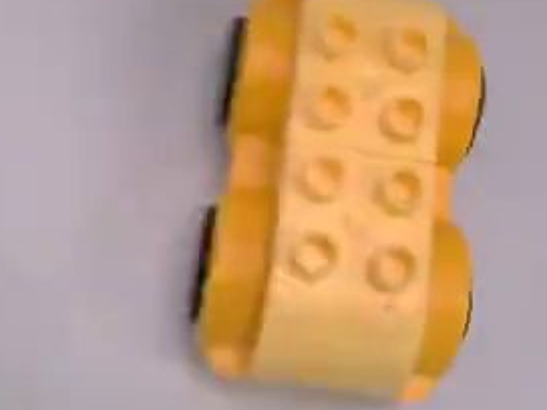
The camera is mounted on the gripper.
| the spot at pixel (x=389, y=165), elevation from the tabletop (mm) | 39 |
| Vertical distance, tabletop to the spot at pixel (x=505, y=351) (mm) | 0 |
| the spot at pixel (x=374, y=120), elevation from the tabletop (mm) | 40 |
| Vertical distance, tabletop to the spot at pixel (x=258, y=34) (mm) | 31 |
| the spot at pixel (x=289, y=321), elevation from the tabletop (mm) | 36 |
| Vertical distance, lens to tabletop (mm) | 183 |
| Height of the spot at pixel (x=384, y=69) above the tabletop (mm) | 41 |
